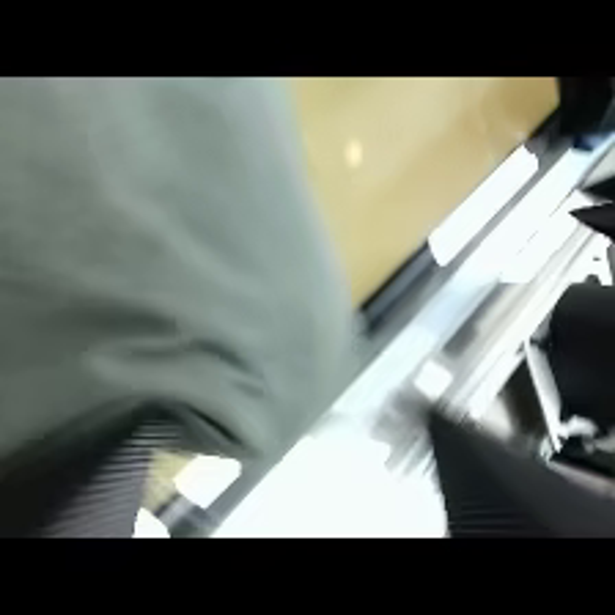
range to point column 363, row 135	44.2 cm.
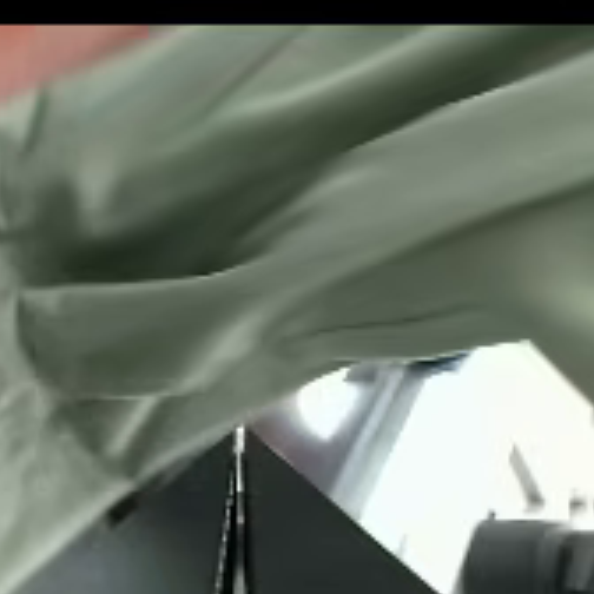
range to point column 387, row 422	65.7 cm.
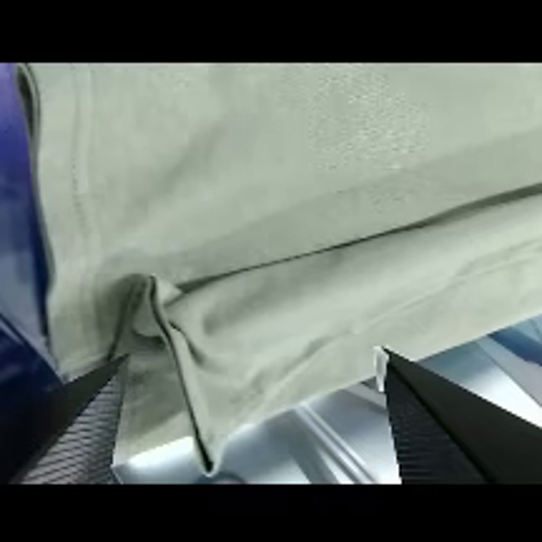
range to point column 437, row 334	37.0 cm.
